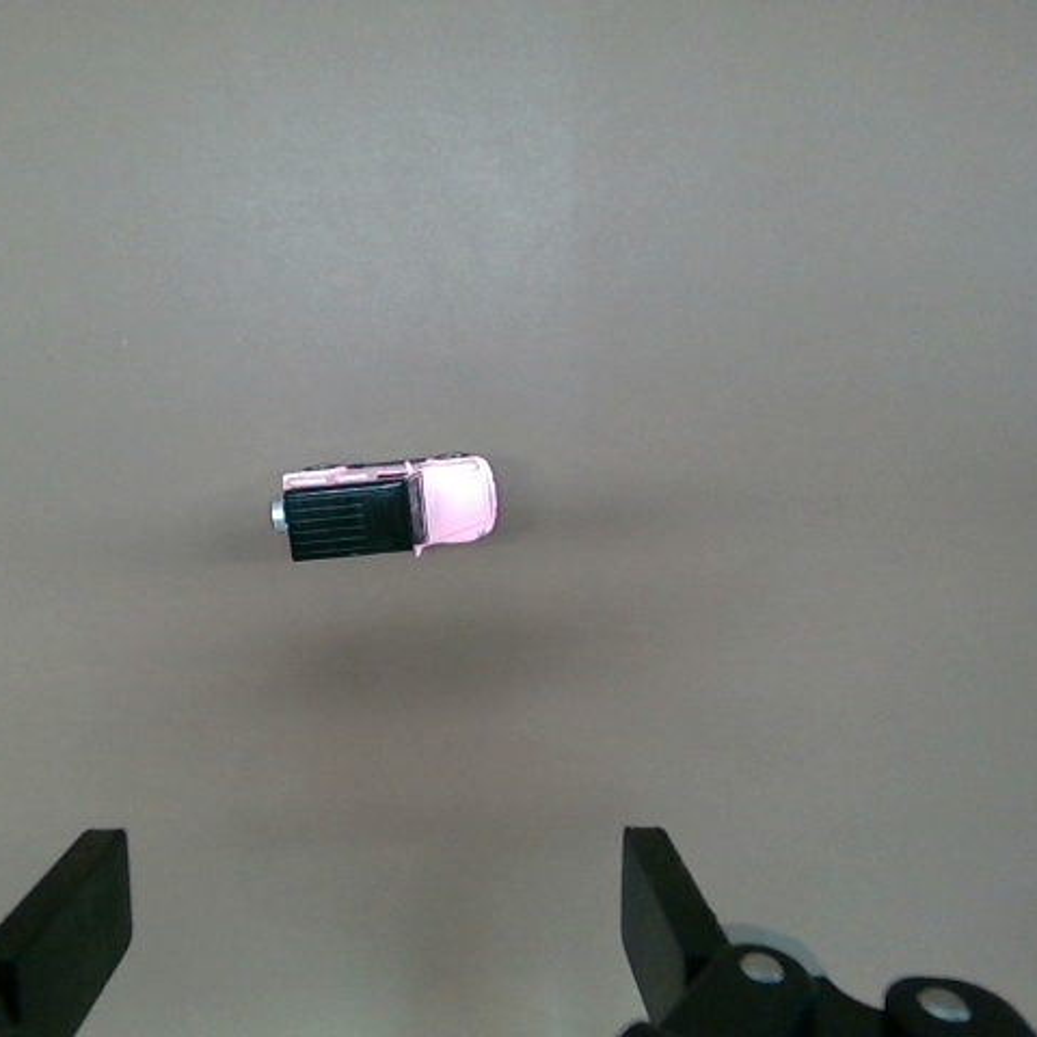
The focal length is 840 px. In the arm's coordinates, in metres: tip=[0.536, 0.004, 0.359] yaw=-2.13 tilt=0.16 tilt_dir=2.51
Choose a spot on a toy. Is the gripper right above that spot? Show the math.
Toy: at (415, 506)
Spot straight below the gripper: (417, 499)
Error right in the image: about -0.002 m
Error up in the image: about -0.005 m
Image right, in the arm's axes = (cos(yaw), sin(yaw)) = (cos(-2.13), sin(-2.13)) = (-0.531, -0.848)
Image up, in the arm's axes = (-sin(yaw), cos(yaw)) = (0.848, -0.531)
Move = error right * image right + error up * image up = -0.002 * (-0.531, -0.848) + (-0.005) * (0.848, -0.531) = (-0.003, 0.004) m
Target = tip + move = (0.536, 0.004) + (-0.003, 0.004) = (0.533, 0.008) m
Length of the move = sqrt((-0.003)^2 + 0.004^2) = 0.005 m
Lined up (within 0.02 m)? 0.005 < 0.02, so yes
